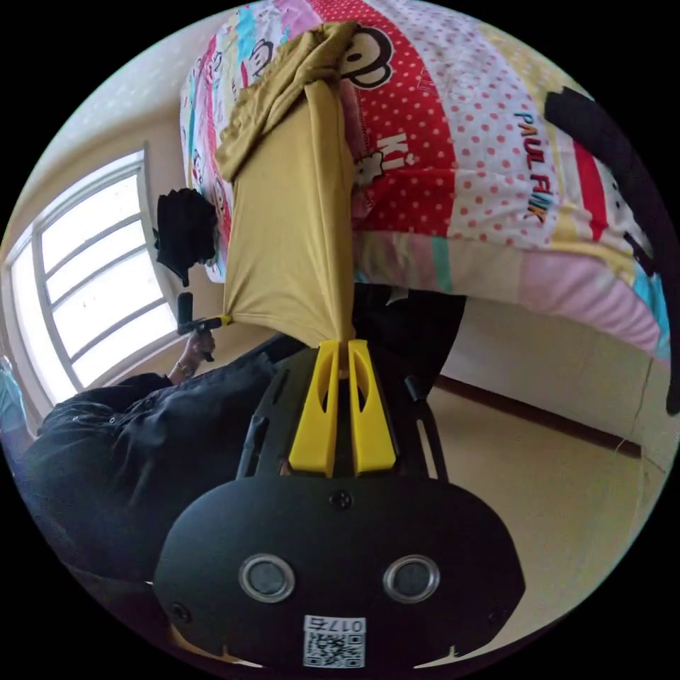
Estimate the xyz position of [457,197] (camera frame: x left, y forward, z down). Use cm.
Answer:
(-12.7, 14.8, -15.8)

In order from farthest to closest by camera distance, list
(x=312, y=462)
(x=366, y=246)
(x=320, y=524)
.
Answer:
(x=366, y=246) → (x=312, y=462) → (x=320, y=524)

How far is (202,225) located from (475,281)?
0.984m

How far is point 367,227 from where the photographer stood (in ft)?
0.791

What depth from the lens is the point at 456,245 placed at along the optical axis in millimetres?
182

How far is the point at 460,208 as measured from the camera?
15.4 cm

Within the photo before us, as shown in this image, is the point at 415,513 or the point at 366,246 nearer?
the point at 415,513

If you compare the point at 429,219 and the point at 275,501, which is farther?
the point at 429,219

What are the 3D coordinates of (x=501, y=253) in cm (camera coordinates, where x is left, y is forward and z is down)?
(-17.3, 15.1, -9.9)

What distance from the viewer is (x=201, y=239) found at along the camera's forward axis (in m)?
0.680

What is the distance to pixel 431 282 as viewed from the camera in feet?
0.809

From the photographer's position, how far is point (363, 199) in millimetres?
213

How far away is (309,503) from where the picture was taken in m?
0.044

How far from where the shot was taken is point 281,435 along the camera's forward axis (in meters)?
0.067

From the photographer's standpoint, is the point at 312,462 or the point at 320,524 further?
the point at 312,462

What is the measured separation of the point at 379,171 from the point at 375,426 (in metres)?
0.276

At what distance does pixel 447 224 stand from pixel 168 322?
222.8 cm

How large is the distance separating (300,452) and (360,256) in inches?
11.37

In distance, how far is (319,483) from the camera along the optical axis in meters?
0.049

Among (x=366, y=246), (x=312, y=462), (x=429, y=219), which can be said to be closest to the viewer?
(x=312, y=462)

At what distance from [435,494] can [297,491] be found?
40 mm

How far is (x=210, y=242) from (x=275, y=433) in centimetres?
101.0

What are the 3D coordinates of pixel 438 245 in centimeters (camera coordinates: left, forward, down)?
(-12.0, 19.7, -12.0)
